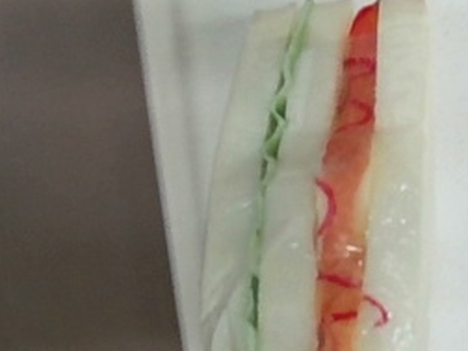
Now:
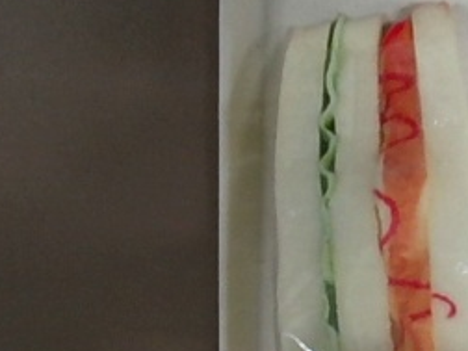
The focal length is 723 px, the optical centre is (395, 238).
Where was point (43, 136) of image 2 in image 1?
[9, 54]
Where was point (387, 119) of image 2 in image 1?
moved
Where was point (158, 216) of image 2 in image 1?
[110, 113]
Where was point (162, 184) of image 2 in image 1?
[109, 85]
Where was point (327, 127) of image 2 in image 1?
moved
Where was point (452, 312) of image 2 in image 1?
moved
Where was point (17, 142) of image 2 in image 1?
out of view
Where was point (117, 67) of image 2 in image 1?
out of view
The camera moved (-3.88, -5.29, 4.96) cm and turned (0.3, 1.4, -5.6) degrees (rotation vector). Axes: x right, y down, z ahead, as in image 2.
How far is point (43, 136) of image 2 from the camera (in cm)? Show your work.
Match in image 1: (9, 54)
Lens distortion: small
Without the rotation = (9, 54) rotated by (-0.3, -1.4, 5.6) degrees = (7, 18)
Shift in y = 18 - 136 = -118 px
Pixels from centre = 18 - 238 = -220 px
Depth = (focal length * move down - pixels from centre * move ahead) / shift = (723 * (-5.29) - (-220) * 4.96) / (-118) = (-3824.67 - (-1091.2)) / (-118) = -2733.47 / (-118) = 23.2 cm
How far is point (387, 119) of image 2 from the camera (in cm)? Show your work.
Match in image 1: it moved, so can't triangulate
Estimated depth ≈ 18.9 cm
